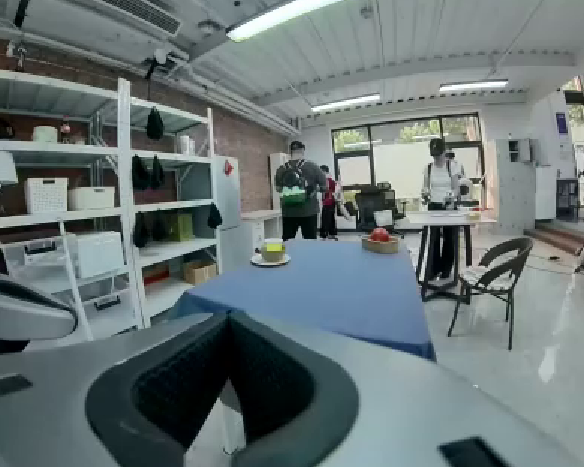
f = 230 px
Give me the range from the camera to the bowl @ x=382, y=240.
Estimated at 101.8cm.

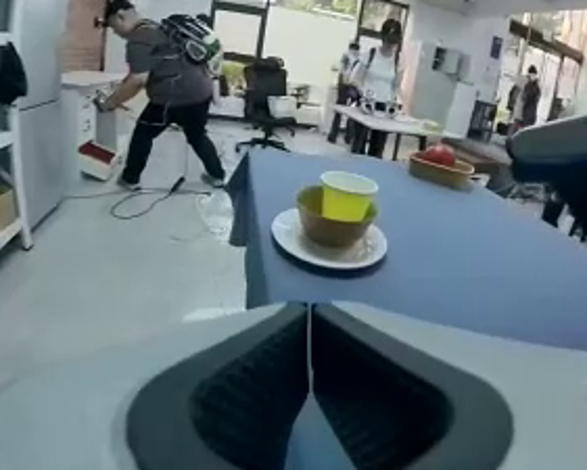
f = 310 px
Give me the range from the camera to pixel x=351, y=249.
Estimated at 40.7cm.

